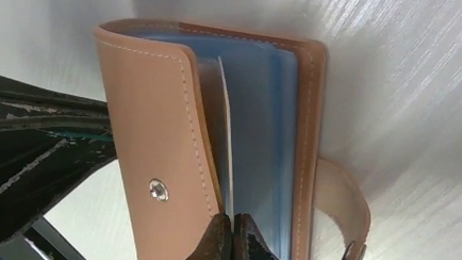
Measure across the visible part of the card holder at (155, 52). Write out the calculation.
True size ~ 7.5 cm
Edges: (122, 177), (319, 138)
Size in pixels = sqrt((319 - 122)**2 + (177 - 138)**2) = 201 px
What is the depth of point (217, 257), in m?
0.103
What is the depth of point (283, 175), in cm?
15.7
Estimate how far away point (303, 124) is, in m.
0.153
